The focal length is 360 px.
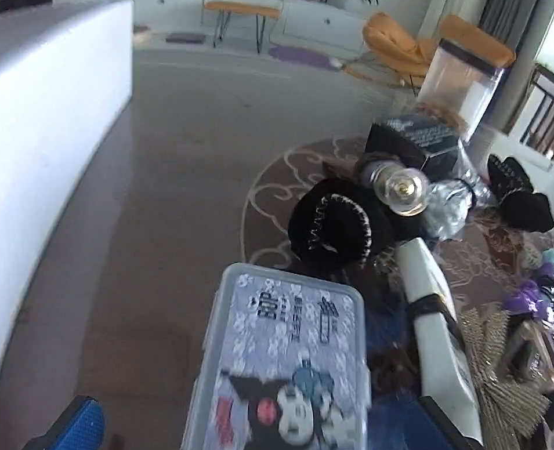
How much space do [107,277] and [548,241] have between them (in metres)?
0.380

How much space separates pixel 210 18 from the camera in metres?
2.330

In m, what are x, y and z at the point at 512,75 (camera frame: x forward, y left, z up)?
(1.974, -1.639, 1.147)

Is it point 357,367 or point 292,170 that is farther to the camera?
point 292,170

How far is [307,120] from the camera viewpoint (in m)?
0.319

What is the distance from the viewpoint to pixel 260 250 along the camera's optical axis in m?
0.187

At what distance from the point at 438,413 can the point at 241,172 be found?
18.5 centimetres

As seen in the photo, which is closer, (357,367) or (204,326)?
(357,367)

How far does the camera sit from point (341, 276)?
0.181 m

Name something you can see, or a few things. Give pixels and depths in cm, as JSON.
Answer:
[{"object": "sparkly bow clip", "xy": [502, 406], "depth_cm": 13.1}, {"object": "white bottle", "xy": [435, 336], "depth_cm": 13.8}, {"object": "black pouch", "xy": [339, 232], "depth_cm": 16.6}, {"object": "cartoon lid", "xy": [281, 394], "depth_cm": 9.9}, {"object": "dark round table", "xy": [156, 255], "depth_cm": 17.0}]

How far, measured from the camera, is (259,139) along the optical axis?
0.274 m

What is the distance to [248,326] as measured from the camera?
114 millimetres

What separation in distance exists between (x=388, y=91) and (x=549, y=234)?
0.912 feet

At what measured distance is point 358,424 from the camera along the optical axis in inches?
3.81

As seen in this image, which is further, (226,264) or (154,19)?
(154,19)

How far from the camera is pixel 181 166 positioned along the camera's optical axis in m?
0.229

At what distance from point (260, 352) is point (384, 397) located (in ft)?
0.227

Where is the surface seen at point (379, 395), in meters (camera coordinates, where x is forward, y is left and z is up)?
(0.138, -0.046, -0.072)
